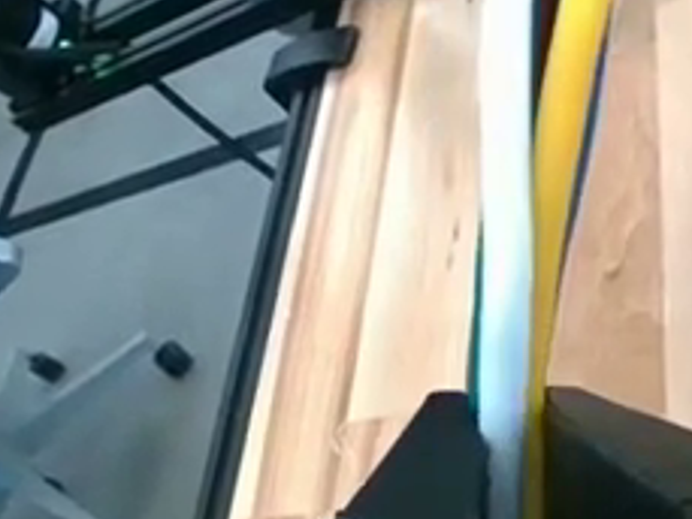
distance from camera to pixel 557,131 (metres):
0.096
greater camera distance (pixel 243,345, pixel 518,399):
pixel 243,345
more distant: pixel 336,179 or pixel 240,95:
pixel 240,95
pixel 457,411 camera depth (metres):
0.098
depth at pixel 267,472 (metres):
0.404
